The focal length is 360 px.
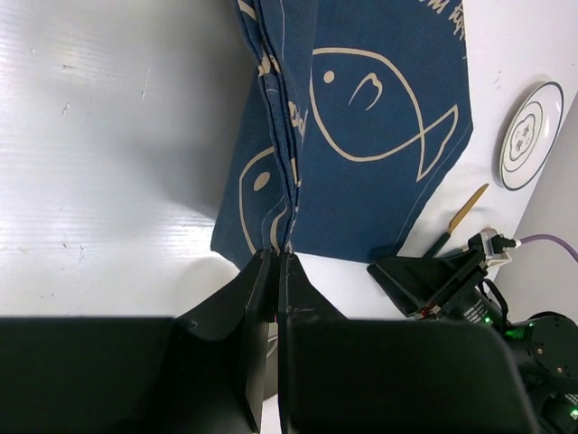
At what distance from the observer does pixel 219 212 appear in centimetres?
32.1

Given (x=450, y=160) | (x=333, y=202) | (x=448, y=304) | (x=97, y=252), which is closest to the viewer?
(x=97, y=252)

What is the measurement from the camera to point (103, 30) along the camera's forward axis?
0.223 meters

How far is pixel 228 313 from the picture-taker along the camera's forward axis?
8.3cm

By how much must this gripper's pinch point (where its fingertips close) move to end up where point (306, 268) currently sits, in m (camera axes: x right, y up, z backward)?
(0.027, -0.040, -0.268)

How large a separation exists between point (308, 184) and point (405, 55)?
6.06 inches

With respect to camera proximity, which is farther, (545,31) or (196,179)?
(545,31)

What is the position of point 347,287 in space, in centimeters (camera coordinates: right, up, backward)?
(7.8, -8.9, -47.6)

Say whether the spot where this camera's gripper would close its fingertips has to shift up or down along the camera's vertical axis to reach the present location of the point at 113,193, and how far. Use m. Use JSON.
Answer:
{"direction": "up", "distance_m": 0.036}

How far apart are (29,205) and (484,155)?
581 millimetres

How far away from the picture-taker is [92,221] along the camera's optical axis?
0.863 ft

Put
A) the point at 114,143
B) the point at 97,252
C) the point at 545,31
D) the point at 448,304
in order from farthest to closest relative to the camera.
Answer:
the point at 545,31, the point at 448,304, the point at 97,252, the point at 114,143

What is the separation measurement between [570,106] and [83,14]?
0.801 meters

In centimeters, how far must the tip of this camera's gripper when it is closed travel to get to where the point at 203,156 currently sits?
17.2

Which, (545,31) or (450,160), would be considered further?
(545,31)

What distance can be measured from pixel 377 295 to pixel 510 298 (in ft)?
1.548

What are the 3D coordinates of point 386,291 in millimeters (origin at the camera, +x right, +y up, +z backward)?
(131, -95, -474)

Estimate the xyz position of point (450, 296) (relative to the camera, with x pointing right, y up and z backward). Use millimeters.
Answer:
(192, -90, -420)

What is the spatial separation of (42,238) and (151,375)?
0.890 feet

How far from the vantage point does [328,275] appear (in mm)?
445

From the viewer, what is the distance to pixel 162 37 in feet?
0.798

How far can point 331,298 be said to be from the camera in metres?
0.469

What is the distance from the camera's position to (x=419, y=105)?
0.374 metres

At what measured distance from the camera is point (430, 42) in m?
0.344

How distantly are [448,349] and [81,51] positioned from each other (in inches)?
10.45

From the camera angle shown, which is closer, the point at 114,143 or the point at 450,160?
the point at 114,143

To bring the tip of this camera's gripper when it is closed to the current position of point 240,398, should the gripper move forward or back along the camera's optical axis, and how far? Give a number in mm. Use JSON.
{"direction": "back", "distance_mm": 85}
